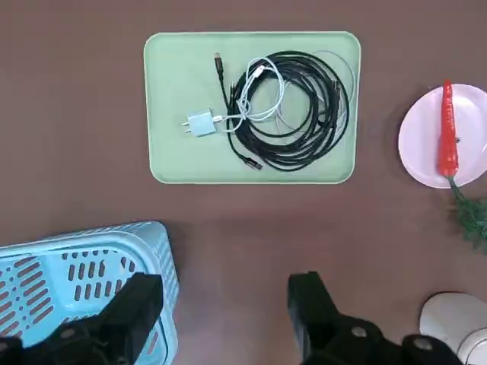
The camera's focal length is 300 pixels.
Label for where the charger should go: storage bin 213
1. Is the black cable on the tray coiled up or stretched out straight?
Coiled up
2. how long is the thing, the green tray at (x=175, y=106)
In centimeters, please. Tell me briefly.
Approximately 38.3 cm.
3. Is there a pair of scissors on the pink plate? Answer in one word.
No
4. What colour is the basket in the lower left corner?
Light blue
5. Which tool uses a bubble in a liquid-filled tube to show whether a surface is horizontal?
A spirit level
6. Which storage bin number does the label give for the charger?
The label says the charger should go in storage bin 213.
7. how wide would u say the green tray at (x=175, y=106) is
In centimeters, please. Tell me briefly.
Something like 26.9 cm.
